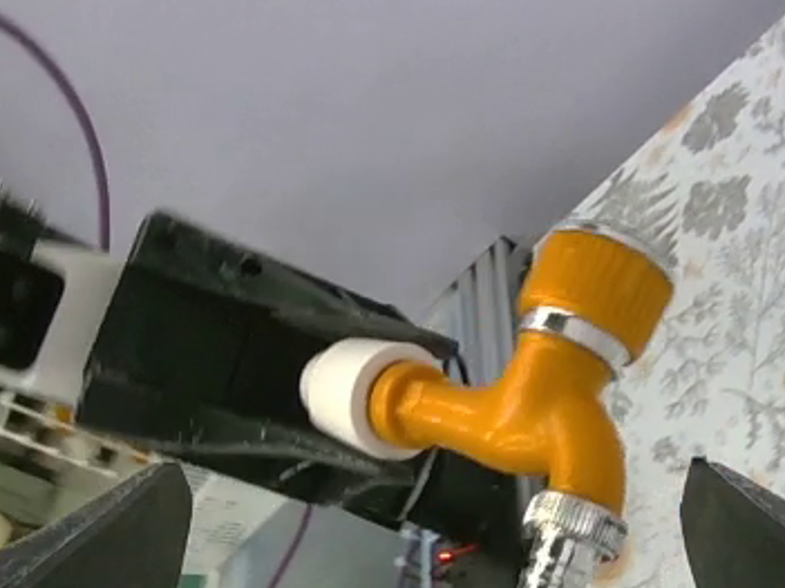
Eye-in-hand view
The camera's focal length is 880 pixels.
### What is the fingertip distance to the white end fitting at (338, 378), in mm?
133 mm.

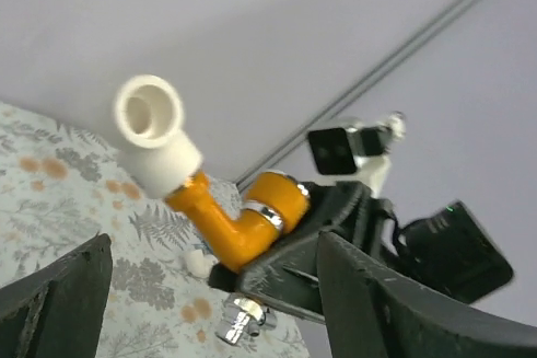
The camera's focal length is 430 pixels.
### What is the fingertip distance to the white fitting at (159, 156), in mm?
75 mm.

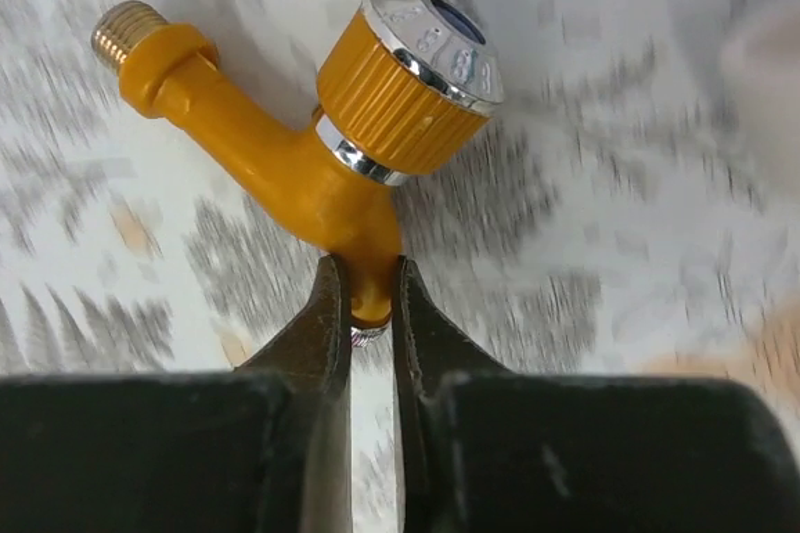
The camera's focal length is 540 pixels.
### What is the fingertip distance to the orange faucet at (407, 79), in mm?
63 mm.

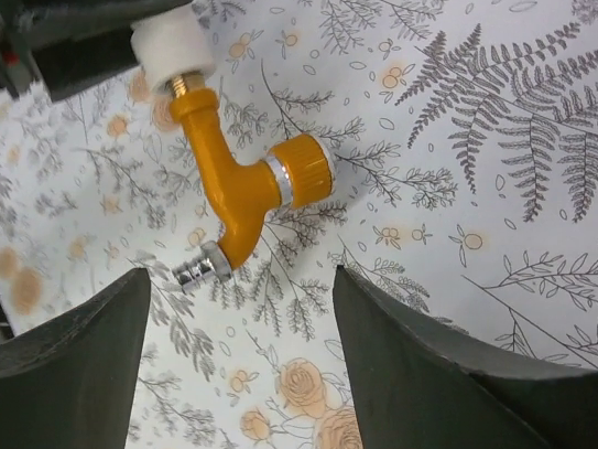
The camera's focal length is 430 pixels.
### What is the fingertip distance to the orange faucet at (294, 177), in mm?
90 mm.

